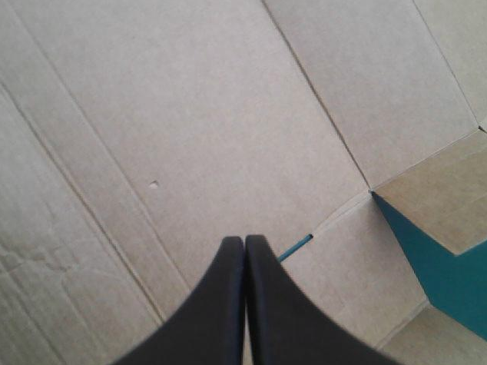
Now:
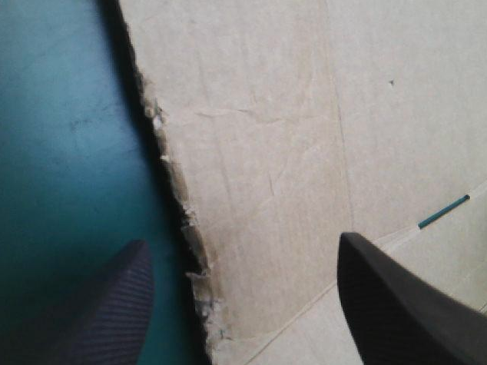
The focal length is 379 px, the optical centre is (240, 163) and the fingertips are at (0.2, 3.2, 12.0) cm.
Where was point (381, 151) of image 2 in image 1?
[165, 239]
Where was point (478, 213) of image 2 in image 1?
[333, 245]
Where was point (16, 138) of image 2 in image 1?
out of view
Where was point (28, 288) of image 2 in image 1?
out of view
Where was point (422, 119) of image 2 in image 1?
[207, 195]
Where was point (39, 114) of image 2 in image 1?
out of view
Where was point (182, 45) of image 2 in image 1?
out of view
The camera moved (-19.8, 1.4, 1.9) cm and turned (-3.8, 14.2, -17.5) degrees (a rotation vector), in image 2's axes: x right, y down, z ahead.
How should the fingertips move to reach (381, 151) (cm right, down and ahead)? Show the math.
Same point in image 1: (165, 239)
Lens distortion: small
Corrected for the turn = (165, 239) rotated by (3.8, -14.2, 17.5) degrees = (45, 176)
Parallax in x = 45 - 381 = -336 px
Pixels from centre = 45 - 240 = -195 px
Depth = (focal length * move right - pixels from centre * move ahead) / parallax = (379 * (-19.8) - (-195) * 1.9) / (-336) = (-7504.2 - (-370.5)) / (-336) = -7133.7 / (-336) = 21.2 cm
Right of the camera = (x - centre x) * depth / focal length = (381 - 240) * 21.2 / 379 = 7.9 cm
Down from the camera = (y - centre y) * depth / focal length = (151 - 163) * 21.2 / 379 = -0.7 cm
Offset = (right, down, depth) - fingertips = (7.9, -0.7, 21.2) - (0.2, 3.2, 12.0) = (7.7, -3.9, 9.2) cm
Would the fingertips close on that exact spot? no
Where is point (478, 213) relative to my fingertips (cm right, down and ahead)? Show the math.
Same point in image 1: (333, 245)
Lens distortion: small
Corrected for the turn = (333, 245) rotated by (3.8, -14.2, 17.5) degrees = (214, 227)
Parallax in x = 214 - 478 = -264 px
Pixels from centre = 214 - 240 = -26 px
Depth = (focal length * move right - pixels from centre * move ahead) / parallax = (379 * (-19.8) - (-26) * 1.9) / (-264) = (-7504.2 - (-49.4)) / (-264) = -7454.8 / (-264) = 28.2 cm
Right of the camera ~ 17.4 cm
Down from the camera ~ 3.6 cm
Offset = (right, down, depth) - fingertips = (17.4, 3.6, 28.2) - (0.2, 3.2, 12.0) = (17.2, 0.4, 16.2) cm
Would the fingertips close on that exact spot? no
